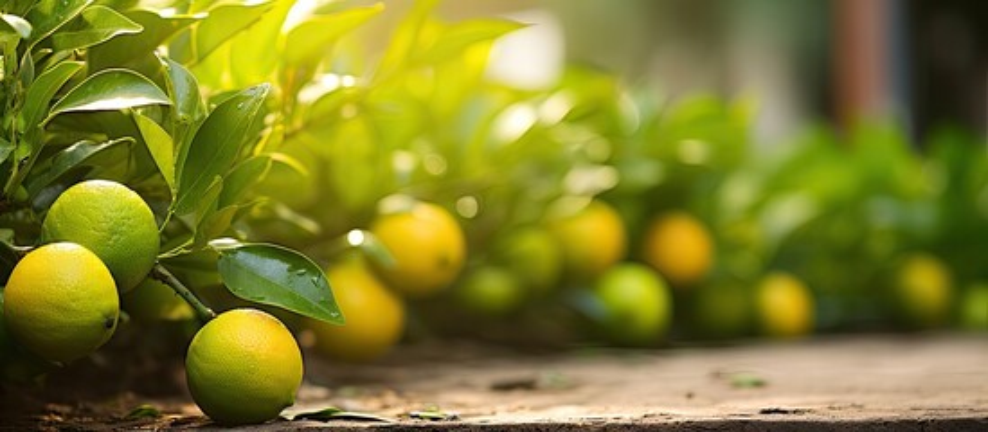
**Question:** Distance of the citrus fruit located at column 107, row 227 from the lens, in cm? Roughly is fine.
**Answer:** Approx. 90 cm.

**Question:** How far is the green leaf located at column 278, row 279 from me, looking through this camera, in cm? Roughly is fine.
**Answer:** Approx. 94 cm.

**Question:** From the green leaf located at column 278, row 279, how far is the citrus fruit located at column 107, row 227, in cm? Roughly is fine.
**Answer:** Approx. 9 cm.

**Question:** From this vantage point, how far off is the point at column 20, row 215, in cm? Roughly is fine.
**Answer:** Approx. 96 cm.

**Question:** How far away from the viewer does the plant stem located at column 182, row 292 sit, in cm? Roughly is fine.
**Answer:** Approx. 93 cm.

